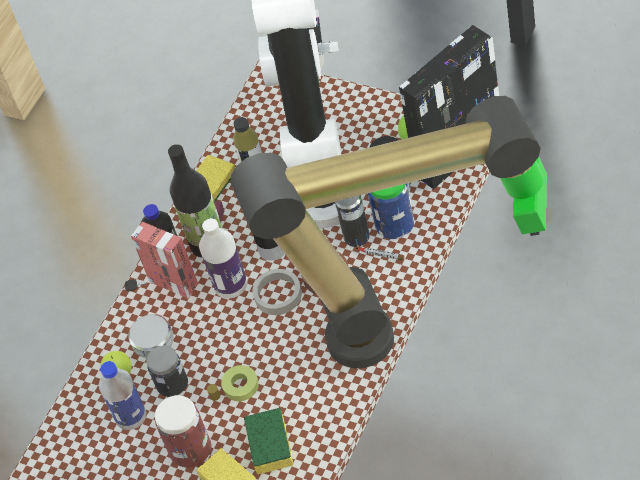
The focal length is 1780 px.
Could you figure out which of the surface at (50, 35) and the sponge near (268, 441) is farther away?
surface at (50, 35)
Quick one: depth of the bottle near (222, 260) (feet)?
11.3
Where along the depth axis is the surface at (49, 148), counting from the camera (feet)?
15.9
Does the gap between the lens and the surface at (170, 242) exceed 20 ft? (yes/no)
No.
